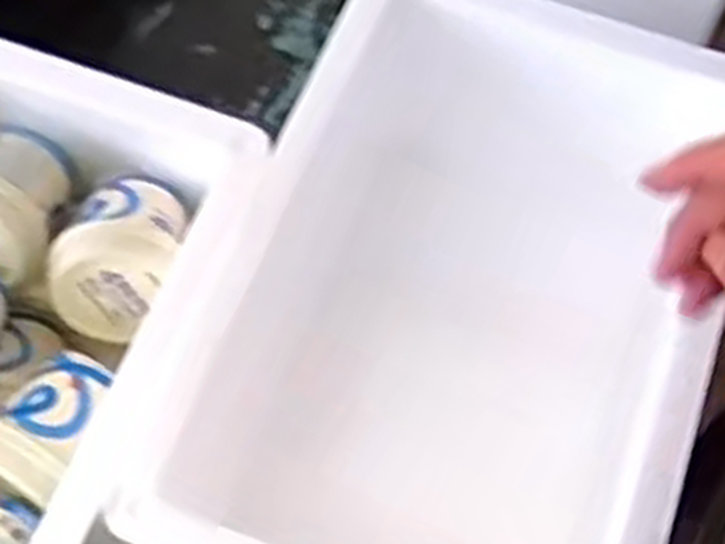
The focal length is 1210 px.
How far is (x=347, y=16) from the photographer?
25.47 inches

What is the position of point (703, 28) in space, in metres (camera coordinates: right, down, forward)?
(0.195, -0.139, 0.694)

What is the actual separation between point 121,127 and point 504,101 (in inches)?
8.03

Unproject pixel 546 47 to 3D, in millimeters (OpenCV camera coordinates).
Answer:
(96, -117, 634)

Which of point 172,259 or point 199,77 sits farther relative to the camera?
point 199,77

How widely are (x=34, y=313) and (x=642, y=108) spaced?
1.105 feet

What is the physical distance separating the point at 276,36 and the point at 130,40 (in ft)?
0.33

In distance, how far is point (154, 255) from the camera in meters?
0.59

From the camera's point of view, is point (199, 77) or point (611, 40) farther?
point (199, 77)

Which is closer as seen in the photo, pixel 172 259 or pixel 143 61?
pixel 172 259

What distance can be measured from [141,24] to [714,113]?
15.80 inches

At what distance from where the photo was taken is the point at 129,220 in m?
0.59

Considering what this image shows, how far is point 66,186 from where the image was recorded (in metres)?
0.64

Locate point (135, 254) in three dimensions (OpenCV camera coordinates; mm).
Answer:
(-109, -8, 582)

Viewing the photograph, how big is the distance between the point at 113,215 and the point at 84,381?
8.5 cm

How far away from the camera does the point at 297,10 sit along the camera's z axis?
0.84 meters

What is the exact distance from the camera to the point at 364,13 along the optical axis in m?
0.65

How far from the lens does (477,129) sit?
66.7 centimetres

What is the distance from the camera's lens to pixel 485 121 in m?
0.66

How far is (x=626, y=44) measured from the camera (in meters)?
0.62
